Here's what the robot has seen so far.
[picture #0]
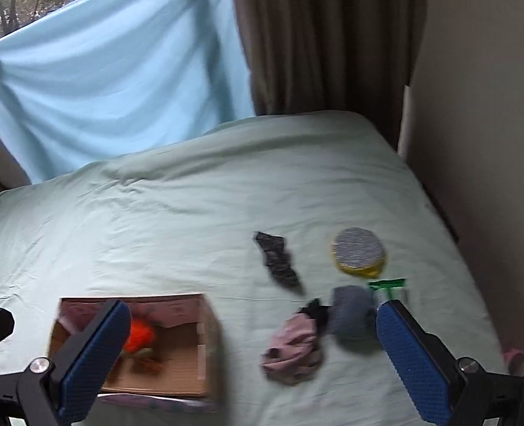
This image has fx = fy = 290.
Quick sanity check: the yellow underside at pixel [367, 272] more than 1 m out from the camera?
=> no
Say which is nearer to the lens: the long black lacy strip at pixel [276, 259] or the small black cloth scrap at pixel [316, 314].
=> small black cloth scrap
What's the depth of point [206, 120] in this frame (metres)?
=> 1.112
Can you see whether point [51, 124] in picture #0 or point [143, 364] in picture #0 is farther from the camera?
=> point [51, 124] in picture #0
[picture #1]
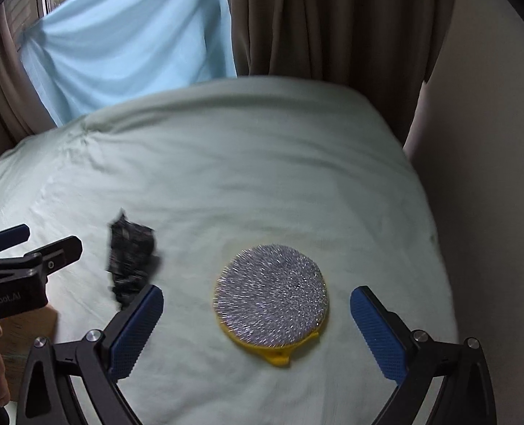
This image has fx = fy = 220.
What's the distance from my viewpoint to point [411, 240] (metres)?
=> 0.213
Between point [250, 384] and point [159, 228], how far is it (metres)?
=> 0.203
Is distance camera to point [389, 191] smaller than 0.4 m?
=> yes
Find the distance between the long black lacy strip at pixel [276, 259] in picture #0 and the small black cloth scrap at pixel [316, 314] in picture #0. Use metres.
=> 0.127
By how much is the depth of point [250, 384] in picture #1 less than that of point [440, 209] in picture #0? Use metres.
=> 0.654
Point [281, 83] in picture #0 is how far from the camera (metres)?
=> 0.822
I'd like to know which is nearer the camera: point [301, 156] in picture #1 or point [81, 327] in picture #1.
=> point [81, 327] in picture #1
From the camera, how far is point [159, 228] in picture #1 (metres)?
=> 0.255
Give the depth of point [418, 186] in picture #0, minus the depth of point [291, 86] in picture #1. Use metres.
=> 0.215
